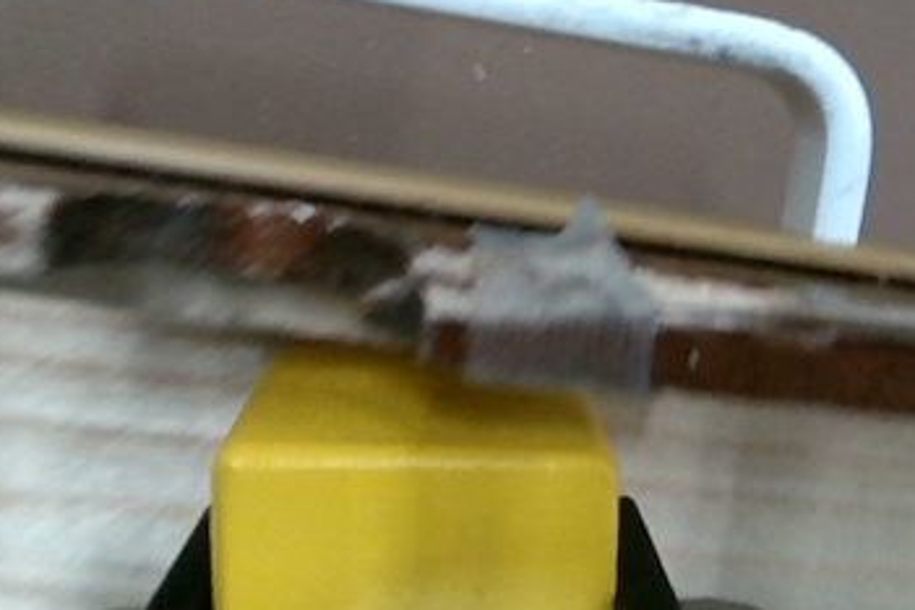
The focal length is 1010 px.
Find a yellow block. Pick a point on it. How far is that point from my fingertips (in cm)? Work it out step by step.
Where the fingertips would meet: pixel (422, 546), depth ≈ 16.4 cm
Yellow block: pixel (410, 520), depth ≈ 12.4 cm
Forward = object depth - fingertip depth = 12.4 - 16.4 = -4.0 cm
Right of the fingertips ≈ 0.1 cm
Down from the fingertips ≈ -1.8 cm
Total distance = sqrt(forward^2 + right^2 + down^2) = sqrt((-4.0)^2 + 0.1^2 + (-1.8)^2) = 4.4 cm
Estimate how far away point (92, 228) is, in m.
0.104
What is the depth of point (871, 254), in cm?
13.4
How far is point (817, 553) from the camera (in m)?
0.179
